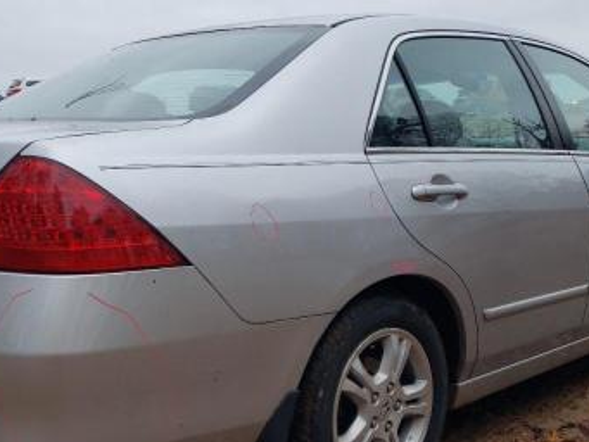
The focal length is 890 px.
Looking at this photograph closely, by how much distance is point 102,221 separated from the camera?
197cm

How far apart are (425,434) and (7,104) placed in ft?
6.08

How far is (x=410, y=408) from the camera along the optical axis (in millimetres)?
2718

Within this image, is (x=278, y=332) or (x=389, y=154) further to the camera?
(x=389, y=154)

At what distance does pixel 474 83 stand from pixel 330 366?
53.0 inches

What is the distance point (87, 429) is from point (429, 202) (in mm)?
1260

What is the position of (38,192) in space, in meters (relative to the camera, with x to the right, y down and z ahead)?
(-0.57, -0.06, 1.98)

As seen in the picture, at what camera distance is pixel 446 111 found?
3008 millimetres

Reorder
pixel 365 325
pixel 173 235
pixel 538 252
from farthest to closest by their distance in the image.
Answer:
pixel 538 252, pixel 365 325, pixel 173 235

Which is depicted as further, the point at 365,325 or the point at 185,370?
the point at 365,325

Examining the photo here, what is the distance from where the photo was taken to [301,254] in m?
2.28

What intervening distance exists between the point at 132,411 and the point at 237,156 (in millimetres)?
692

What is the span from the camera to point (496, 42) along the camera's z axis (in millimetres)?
3461

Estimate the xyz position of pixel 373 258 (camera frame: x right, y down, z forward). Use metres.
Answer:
(0.22, 0.10, 2.47)

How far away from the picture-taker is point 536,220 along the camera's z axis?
10.3ft

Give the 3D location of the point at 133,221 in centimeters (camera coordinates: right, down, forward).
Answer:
(-36, 0, 200)

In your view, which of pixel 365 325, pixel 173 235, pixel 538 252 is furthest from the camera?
pixel 538 252

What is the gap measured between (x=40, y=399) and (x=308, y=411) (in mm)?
759

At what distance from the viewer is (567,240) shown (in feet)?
10.8

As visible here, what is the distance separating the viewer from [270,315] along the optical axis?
7.24 feet

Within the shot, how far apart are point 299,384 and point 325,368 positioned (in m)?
0.09

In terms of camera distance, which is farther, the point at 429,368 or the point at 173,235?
the point at 429,368

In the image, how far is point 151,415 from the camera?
6.68 feet
